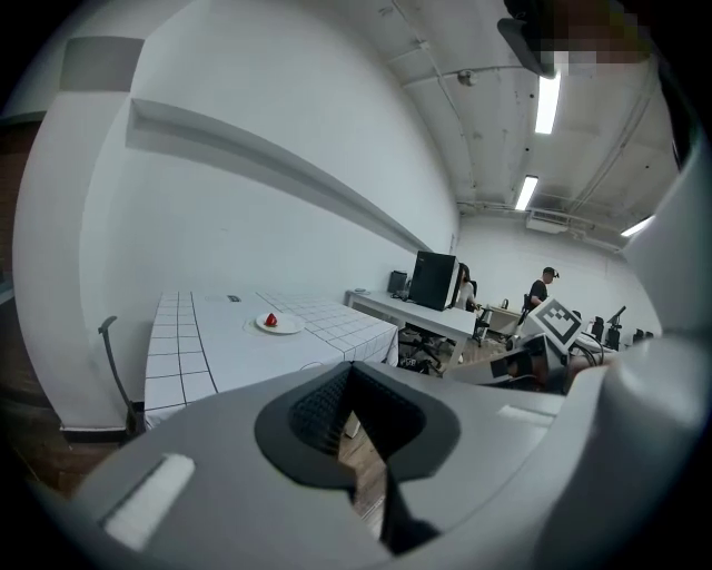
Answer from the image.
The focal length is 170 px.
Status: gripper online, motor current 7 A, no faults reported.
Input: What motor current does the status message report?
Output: 7 A
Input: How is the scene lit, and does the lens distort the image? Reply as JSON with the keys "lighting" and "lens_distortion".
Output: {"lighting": "bright ceiling strip lights", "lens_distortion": true}
Input: Relative to the camera, is the small white plate @ column 282, row 325 farther off than the spot at pixel column 435, row 284?
Output: no
Input: how far away is the spot at pixel column 495, row 167 from the camera in this shot
A rough figure will do.
Output: 2.0 meters
Input: distance from camera to the spot at pixel column 404, row 268? A rough figure will do.
Output: 2.1 meters
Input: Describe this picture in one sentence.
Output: A fisheye view over a grey gripper shows a white room with a grid-patterned table holding a plate with a red item on it, and desks and people in the background.
Input: Distance, the spot at pixel column 272, row 291 to the small white plate @ column 282, row 325? A rough figure will do.
Output: 0.5 meters
